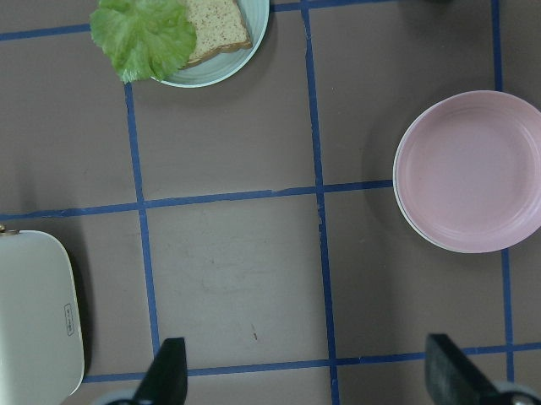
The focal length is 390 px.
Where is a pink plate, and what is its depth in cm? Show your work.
Location: (467, 173)
Endpoints: (467, 93), (467, 251)
Size in the image = 251 - 93 = 158 px
Actual size ≈ 20.0 cm
Depth = focal length * actual size / size in the image = 390 * 20.0 / 158 = 49.4 cm
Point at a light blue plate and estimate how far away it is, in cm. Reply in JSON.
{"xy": [224, 65], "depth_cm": 50.9}
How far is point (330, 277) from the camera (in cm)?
53.4
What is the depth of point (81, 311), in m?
0.546
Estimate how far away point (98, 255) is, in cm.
53.9
